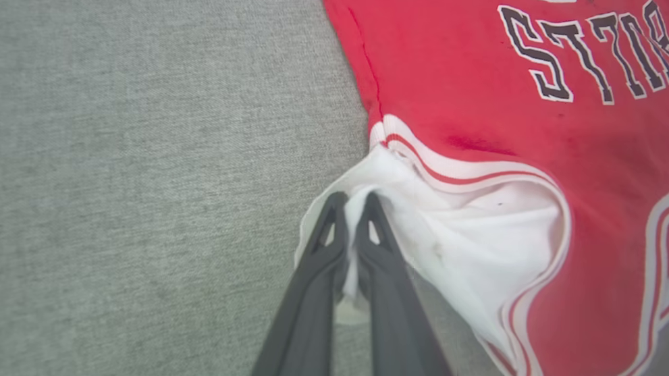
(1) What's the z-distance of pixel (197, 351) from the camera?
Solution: approximately 5.0 inches
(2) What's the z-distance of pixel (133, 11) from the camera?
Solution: approximately 6.4 inches
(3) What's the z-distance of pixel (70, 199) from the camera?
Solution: approximately 5.3 inches
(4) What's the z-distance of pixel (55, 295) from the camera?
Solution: approximately 5.0 inches
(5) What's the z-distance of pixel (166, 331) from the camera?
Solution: approximately 5.0 inches
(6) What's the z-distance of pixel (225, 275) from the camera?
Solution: approximately 5.3 inches
